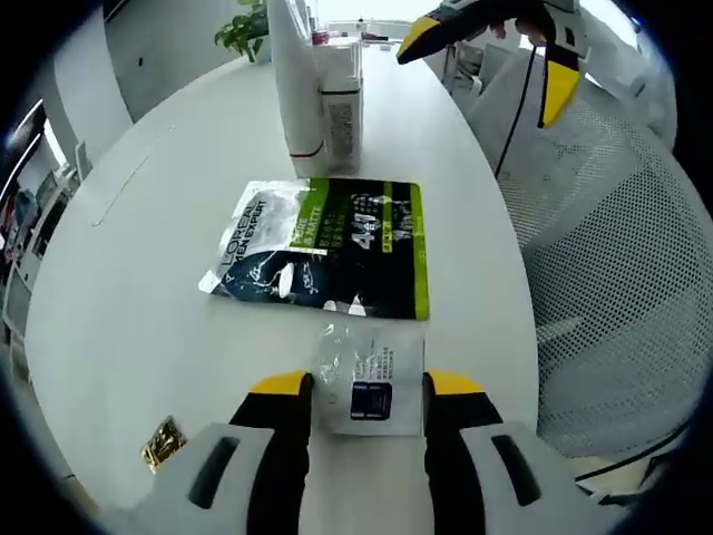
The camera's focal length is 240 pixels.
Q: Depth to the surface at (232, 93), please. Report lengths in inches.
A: 15.6 in
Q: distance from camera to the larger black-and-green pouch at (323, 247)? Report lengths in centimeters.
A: 16.4 cm
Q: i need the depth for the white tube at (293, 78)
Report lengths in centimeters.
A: 11.4 cm
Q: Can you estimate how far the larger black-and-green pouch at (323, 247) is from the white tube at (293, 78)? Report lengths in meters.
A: 0.123 m
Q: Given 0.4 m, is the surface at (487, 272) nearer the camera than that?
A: yep
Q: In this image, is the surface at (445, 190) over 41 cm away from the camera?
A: nope
